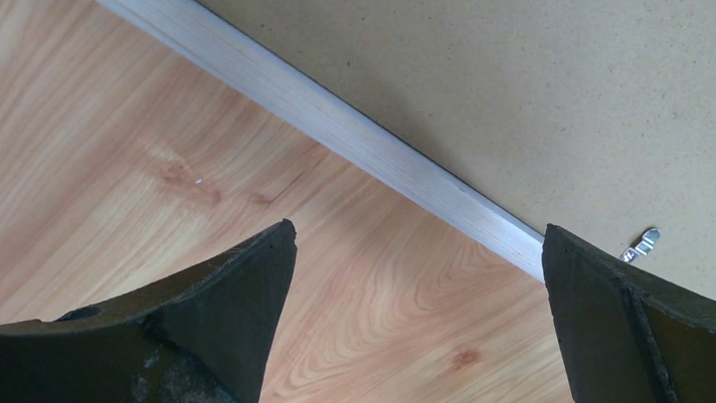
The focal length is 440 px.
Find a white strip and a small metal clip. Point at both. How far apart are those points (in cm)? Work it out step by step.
White strip: pixel (201, 27), depth ≈ 15.2 cm
Small metal clip: pixel (643, 247), depth ≈ 20.9 cm
Gap across the image ≈ 20.4 cm
Depth gap = 20.9 - 15.2 = 5.7 cm
Straight-line distance = sqrt(gap across the image^2 + depth gap^2) = sqrt(20.4^2 + 5.7^2) = 21.2 cm
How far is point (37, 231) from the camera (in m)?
0.184
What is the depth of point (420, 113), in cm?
17.6
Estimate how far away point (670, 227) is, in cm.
20.6
